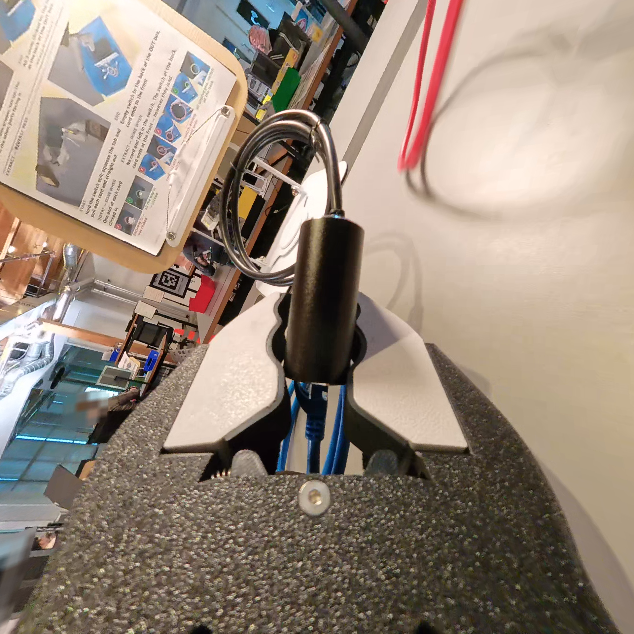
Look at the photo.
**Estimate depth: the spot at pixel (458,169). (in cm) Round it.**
20 cm

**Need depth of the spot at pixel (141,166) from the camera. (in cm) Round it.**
38 cm

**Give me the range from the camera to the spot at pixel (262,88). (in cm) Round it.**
324 cm

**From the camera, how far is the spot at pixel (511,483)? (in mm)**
56 mm

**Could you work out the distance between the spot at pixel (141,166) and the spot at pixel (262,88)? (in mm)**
3873 mm

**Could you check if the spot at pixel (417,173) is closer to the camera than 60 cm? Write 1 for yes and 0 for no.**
1

